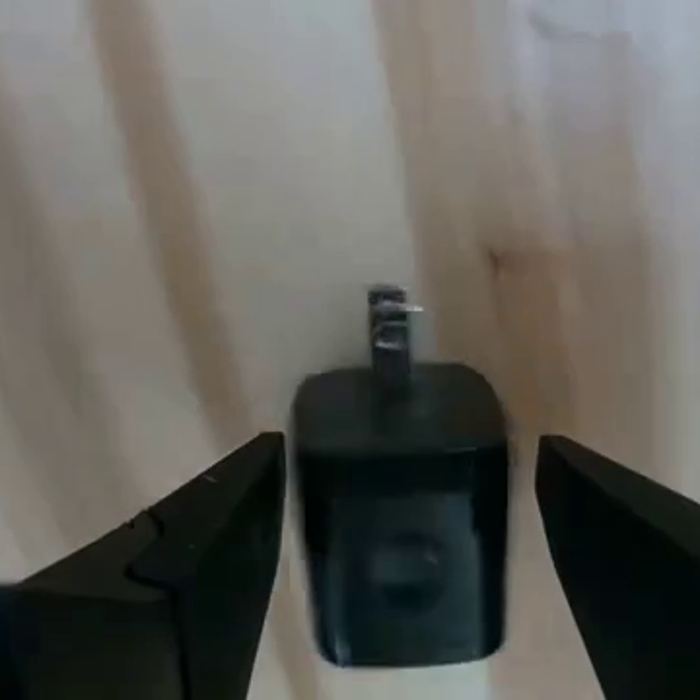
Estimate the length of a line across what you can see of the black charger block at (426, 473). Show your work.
True size ≈ 3.0 cm
Edge pixels: (299, 488), (507, 464)
Size in pixels = √((507 − 299)² + (488 − 464)²) = 209 px
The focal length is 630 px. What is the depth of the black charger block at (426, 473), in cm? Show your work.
Depth = focal length × true size ÷ size in pixels = 630 × 3.0 ÷ 209 = 9.0 cm
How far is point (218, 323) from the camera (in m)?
0.110
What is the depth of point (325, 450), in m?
0.089
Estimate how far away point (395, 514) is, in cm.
8.9
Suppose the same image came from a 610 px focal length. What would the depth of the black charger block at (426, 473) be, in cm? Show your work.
Depth = focal length × true size ÷ size in pixels = 610 × 3.0 ÷ 209 = 8.8 cm
